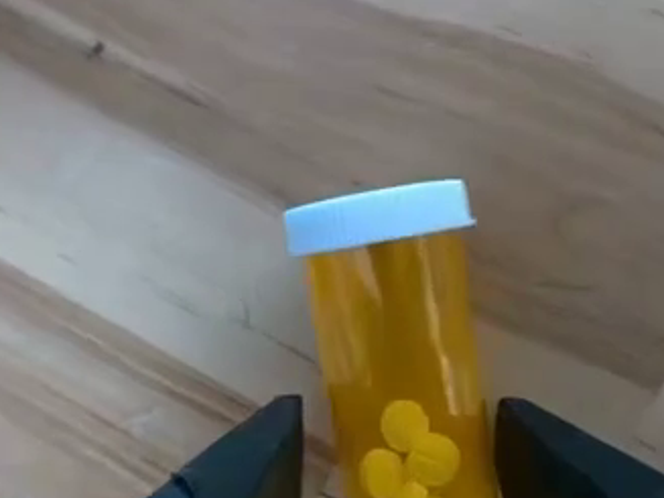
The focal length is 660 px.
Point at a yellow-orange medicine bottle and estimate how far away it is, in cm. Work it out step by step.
Position in the image: (376, 238)
Edges: (335, 425), (480, 392)
Apparent size = √((480 - 335)² + (425 - 392)²) = 149 px
Real size ≈ 2.1 cm
Depth = focal length · real size / apparent size = 660 · 2.1 / 149 = 9.3 cm
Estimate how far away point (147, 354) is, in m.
0.118
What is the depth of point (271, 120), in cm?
11.0
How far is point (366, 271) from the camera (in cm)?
8.9
